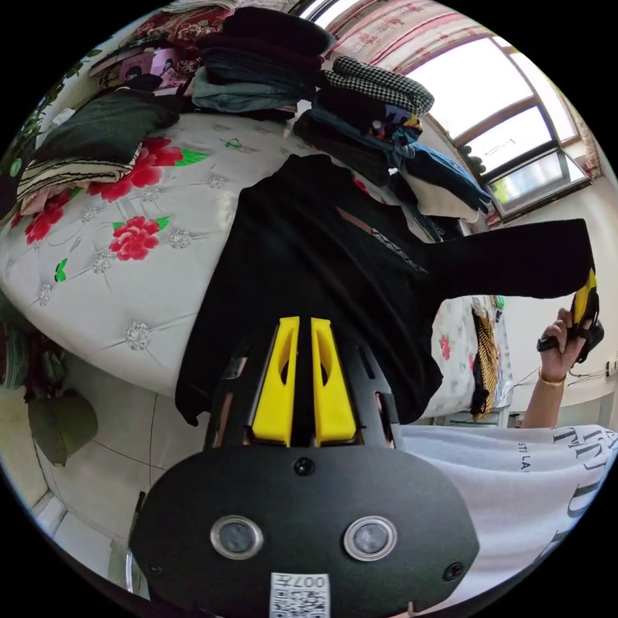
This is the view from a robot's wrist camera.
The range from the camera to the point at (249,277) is 286 mm.
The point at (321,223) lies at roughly 367 mm from the camera.
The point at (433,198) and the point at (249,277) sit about 761 mm from each other.
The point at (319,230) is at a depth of 356 mm.
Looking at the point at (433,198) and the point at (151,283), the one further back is the point at (433,198).
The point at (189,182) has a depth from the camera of 279 mm.
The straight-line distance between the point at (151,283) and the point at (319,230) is 306 mm.
